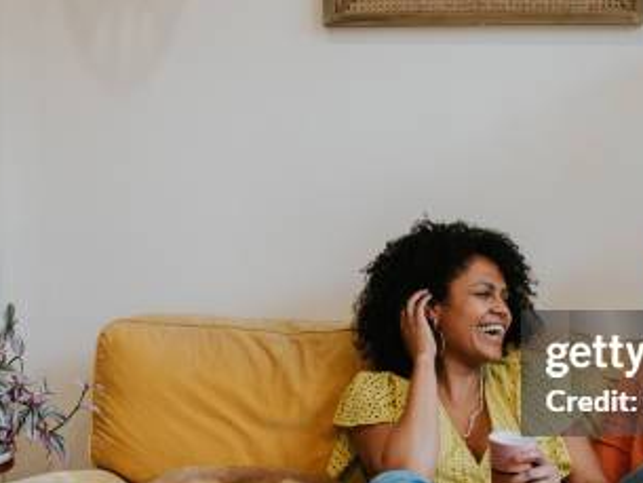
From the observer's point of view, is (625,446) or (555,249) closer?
(625,446)

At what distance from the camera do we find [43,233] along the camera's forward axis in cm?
300

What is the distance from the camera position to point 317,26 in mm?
2835

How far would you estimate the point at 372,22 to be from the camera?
2.78 meters

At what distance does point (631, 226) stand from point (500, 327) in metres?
0.49

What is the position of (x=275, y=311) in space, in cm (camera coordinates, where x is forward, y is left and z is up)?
(290, 10, -15)

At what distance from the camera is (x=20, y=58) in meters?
2.96

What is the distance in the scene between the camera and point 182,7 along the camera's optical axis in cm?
288

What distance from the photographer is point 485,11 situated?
273 centimetres

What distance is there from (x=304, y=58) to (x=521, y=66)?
0.46 metres

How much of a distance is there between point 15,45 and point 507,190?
3.64 ft

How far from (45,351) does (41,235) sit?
256 mm

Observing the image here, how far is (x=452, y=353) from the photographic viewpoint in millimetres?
2446

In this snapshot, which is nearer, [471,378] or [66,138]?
[471,378]

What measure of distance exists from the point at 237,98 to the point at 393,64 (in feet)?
1.12

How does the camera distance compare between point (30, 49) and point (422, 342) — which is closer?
point (422, 342)

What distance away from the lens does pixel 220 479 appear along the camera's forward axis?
2.44 metres

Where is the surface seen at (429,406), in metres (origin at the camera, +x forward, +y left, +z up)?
(2.34, -0.19, -0.29)

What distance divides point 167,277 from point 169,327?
307mm

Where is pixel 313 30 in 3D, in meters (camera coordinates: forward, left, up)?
(2.84, 0.02, 0.44)

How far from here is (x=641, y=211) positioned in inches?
108
